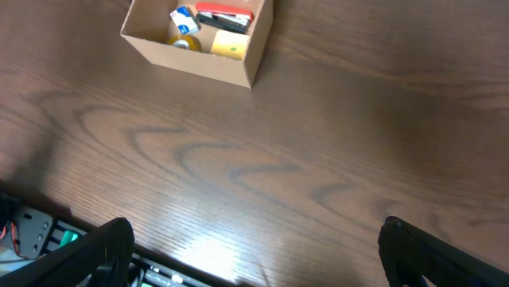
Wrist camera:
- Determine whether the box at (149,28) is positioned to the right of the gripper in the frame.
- No
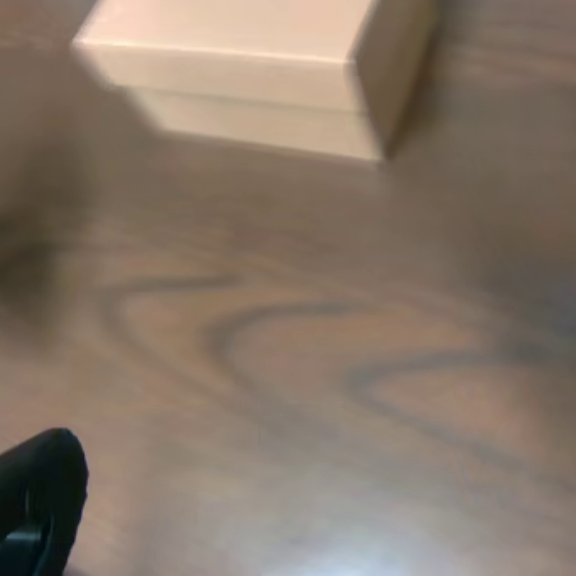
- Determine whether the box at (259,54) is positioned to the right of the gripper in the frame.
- No
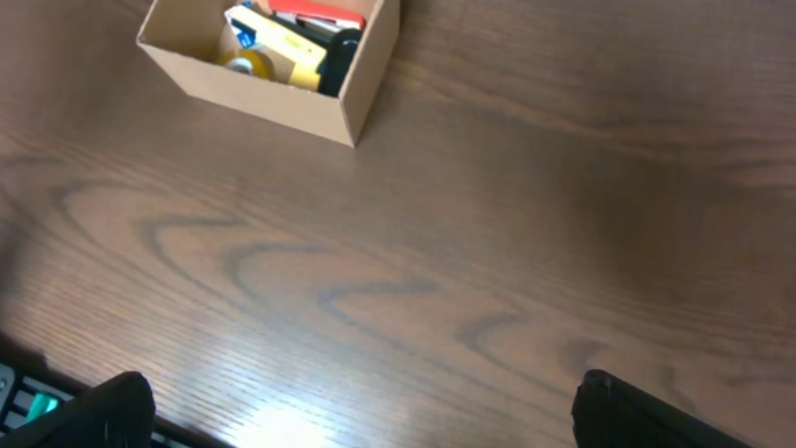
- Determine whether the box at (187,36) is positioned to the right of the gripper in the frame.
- No
